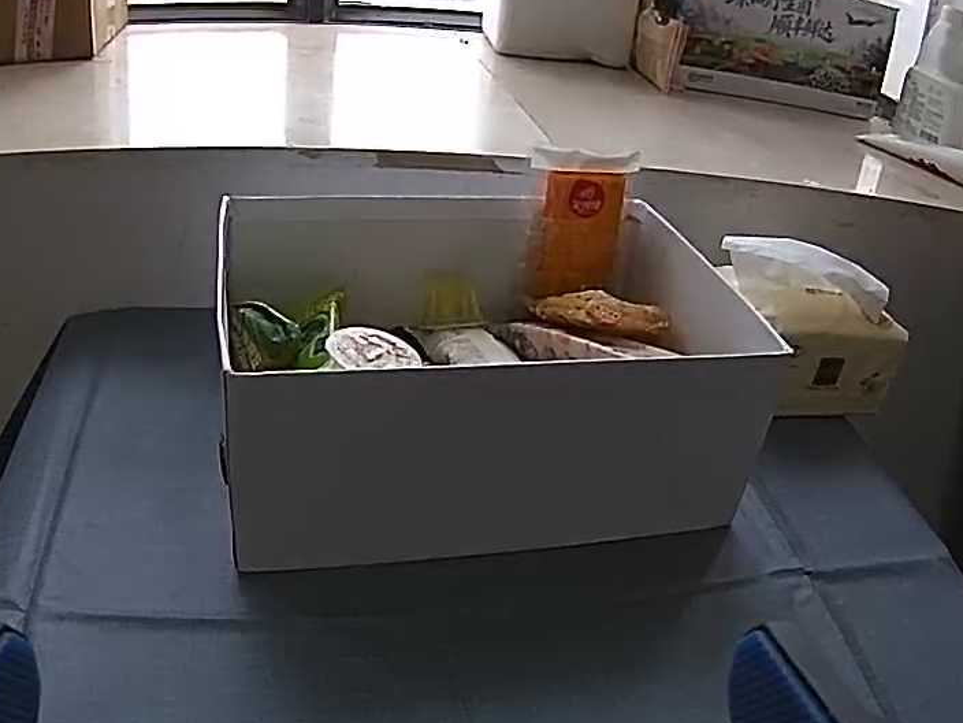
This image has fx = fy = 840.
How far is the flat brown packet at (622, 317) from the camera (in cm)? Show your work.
Physical span ≈ 8.7 cm
Endpoints: (540, 298), (669, 328)
Span in the image = √((669 − 540)² + (328 − 298)²) = 132 px
Distance from the camera = focal length × physical span ÷ span in the image = 840 × 8.7 ÷ 132 = 55.4 cm
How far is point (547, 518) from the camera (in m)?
0.434
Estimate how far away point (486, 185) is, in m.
0.610
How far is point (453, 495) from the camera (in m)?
0.411
